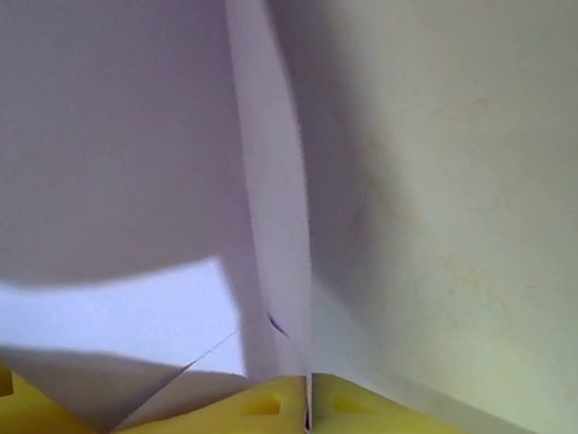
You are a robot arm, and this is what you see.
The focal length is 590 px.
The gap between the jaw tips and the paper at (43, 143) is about 6 cm.
